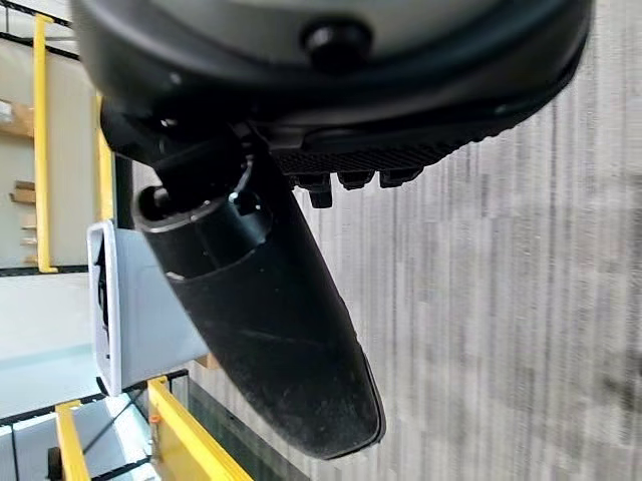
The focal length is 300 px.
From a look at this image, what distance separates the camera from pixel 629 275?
43.8cm

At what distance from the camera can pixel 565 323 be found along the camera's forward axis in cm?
49.7

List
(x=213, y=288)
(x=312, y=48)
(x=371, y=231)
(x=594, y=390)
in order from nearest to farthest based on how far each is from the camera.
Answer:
(x=312, y=48), (x=213, y=288), (x=594, y=390), (x=371, y=231)

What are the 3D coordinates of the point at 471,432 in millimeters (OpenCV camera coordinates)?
(308, 369, 609)

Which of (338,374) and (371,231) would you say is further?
(371,231)

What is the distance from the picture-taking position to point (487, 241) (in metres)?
0.579

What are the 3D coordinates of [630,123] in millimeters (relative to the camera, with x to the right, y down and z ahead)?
(451, -182, 430)

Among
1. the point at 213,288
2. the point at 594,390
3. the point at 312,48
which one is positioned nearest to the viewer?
the point at 312,48

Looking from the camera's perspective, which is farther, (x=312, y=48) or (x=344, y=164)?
(x=344, y=164)

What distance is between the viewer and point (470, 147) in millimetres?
598

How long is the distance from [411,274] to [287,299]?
2.165 ft

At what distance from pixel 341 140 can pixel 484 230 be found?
602mm

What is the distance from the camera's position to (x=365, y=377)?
0.096 meters

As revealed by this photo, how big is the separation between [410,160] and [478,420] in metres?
0.698

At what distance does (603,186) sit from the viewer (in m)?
0.456

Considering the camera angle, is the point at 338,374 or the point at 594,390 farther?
the point at 594,390

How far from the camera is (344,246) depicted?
85.0cm

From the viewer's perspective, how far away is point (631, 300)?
43.8 cm

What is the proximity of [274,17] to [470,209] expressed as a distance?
63.4 cm

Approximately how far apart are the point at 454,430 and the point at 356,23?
0.772 metres

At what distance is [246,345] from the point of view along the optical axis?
0.078 m

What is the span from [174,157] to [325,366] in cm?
6.7

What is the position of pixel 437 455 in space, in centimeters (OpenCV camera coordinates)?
(26.0, 45.1, 66.2)
